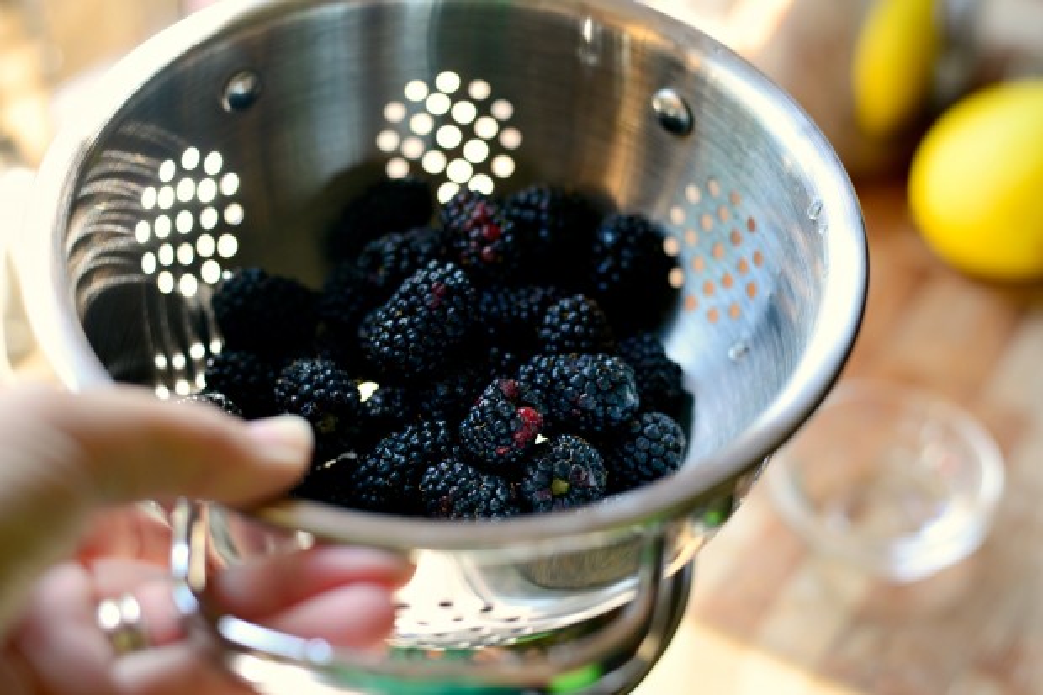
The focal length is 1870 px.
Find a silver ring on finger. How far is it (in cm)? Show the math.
Location: (123, 623)
Edges: (110, 599), (137, 650)
Span in the image = √((137 − 110)² + (650 − 599)²) = 58 px
True span ≈ 1.1 cm
Depth = focal length × true span ÷ span in the image = 1870 × 1.1 ÷ 58 = 35.5 cm
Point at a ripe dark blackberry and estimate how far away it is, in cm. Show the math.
Location: (582, 391)
Edges: (518, 377), (638, 403)
Span in the image = √((638 − 518)² + (403 − 377)²) = 123 px
True span ≈ 2.4 cm
Depth = focal length × true span ÷ span in the image = 1870 × 2.4 ÷ 123 = 36.5 cm
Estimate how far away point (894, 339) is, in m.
0.568
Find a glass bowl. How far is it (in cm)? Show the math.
Location: (890, 480)
Edges: (772, 468), (1001, 492)
Span in the image = √((1001 − 772)² + (492 − 468)²) = 230 px
True span ≈ 6.6 cm
Depth = focal length × true span ÷ span in the image = 1870 × 6.6 ÷ 230 = 53.7 cm
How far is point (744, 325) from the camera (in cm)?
39.0
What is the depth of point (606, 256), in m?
0.402
